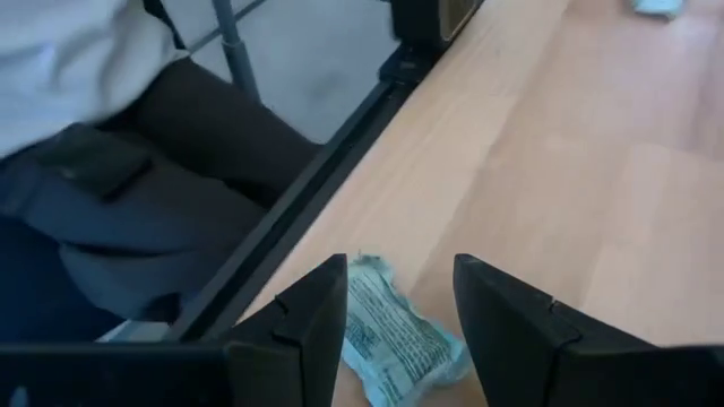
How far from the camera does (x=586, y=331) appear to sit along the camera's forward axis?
62mm

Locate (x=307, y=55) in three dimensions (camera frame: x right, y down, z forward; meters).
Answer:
(-0.252, -0.653, 1.598)

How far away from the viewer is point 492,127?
15.8 cm

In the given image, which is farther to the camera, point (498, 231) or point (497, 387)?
point (498, 231)

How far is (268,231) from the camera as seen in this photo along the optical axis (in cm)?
14.1

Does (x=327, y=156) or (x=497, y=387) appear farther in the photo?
(x=327, y=156)

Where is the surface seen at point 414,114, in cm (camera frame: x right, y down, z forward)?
(2.3, -4.2, 16.8)

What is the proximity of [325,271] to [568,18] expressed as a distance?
19.7 cm

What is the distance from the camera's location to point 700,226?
4.76 inches

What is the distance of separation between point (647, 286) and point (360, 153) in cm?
11.2

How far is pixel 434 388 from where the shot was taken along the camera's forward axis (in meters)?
0.103

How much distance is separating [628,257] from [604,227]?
0.012 meters

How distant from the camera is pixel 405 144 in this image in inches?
6.23

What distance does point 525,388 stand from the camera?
6.8 centimetres

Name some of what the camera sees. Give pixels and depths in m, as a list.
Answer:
- edge sachet (398, 335): 0.109 m

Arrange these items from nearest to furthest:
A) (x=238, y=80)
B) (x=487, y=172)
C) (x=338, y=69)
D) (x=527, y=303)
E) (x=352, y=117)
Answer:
(x=527, y=303), (x=487, y=172), (x=352, y=117), (x=238, y=80), (x=338, y=69)

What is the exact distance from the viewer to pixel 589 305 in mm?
111

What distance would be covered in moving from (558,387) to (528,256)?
70 mm
